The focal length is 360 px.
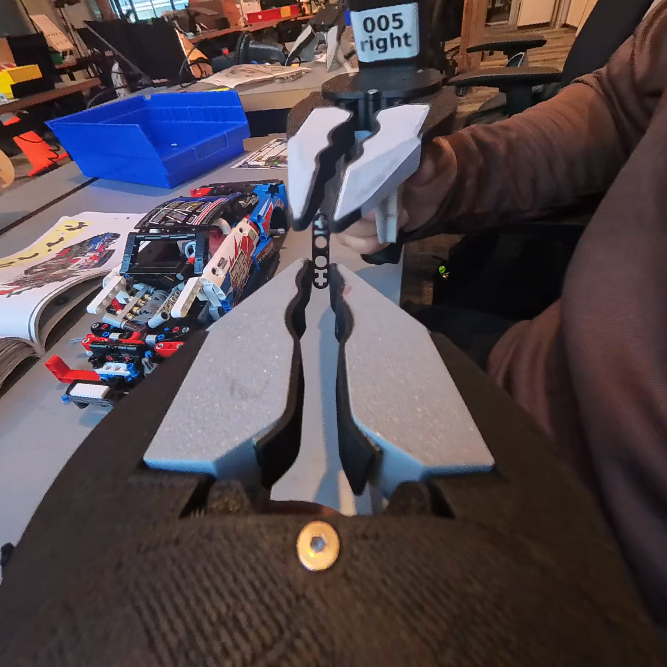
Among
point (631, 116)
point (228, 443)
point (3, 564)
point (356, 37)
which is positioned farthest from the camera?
point (631, 116)

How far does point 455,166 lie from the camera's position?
0.28m

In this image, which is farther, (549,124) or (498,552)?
(549,124)

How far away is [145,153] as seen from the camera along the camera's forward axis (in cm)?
50.4

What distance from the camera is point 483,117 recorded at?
98.1 centimetres

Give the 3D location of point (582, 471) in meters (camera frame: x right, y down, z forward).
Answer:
(0.118, 0.064, 0.181)

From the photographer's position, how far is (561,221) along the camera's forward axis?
350 mm

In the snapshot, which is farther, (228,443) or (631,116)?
(631,116)

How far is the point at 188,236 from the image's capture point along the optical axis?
0.28 m

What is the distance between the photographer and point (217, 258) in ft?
0.93

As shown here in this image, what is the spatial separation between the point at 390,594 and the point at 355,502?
0.496 ft

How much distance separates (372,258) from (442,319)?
0.437 ft

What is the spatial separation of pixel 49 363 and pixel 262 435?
26.6 centimetres

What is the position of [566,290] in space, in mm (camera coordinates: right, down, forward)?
(145, -29, 226)

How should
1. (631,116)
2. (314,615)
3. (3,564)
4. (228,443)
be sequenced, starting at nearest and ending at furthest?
(314,615) → (228,443) → (3,564) → (631,116)

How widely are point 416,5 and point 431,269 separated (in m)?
1.14

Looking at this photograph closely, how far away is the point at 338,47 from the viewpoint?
731mm

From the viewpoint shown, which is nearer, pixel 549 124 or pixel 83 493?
pixel 83 493

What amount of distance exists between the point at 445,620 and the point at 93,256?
0.49 m

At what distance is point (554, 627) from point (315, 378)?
0.676 feet

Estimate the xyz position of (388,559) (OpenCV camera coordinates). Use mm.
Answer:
(7, 30, 52)

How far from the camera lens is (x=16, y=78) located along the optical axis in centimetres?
176.4

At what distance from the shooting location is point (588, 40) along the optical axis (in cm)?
86.9
